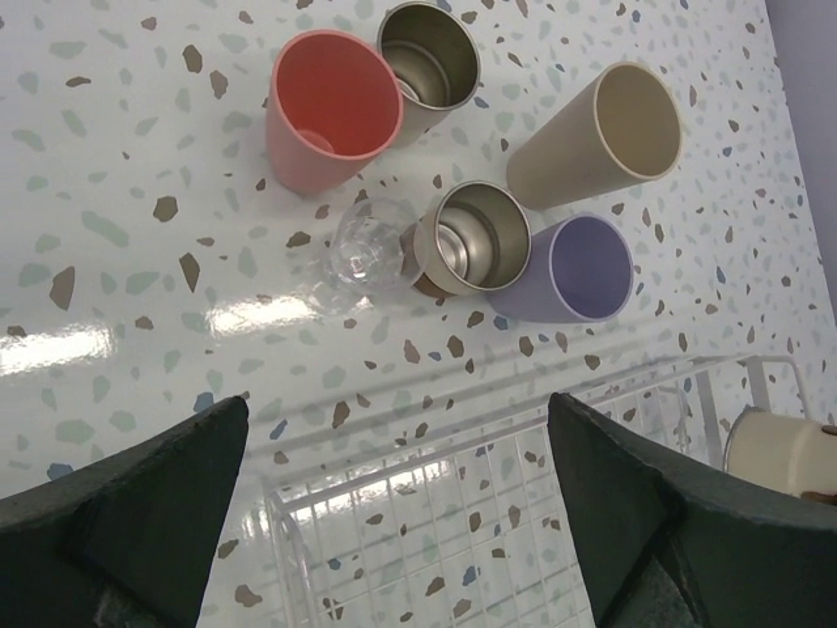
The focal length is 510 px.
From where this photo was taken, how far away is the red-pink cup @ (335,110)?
Approx. 35.8cm
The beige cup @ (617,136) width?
Approx. 7.6cm
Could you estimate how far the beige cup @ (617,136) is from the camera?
Approx. 41.6cm
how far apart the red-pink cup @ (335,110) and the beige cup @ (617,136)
Approx. 22.9cm
